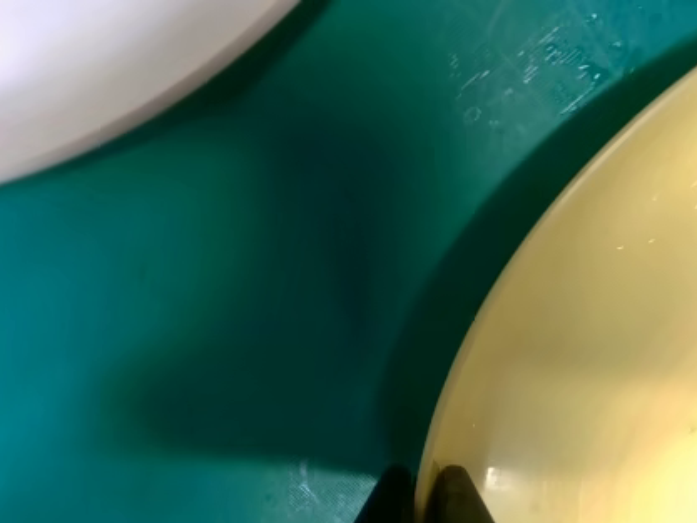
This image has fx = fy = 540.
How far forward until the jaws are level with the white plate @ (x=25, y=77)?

0.012 metres

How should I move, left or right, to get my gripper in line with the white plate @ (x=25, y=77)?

Left

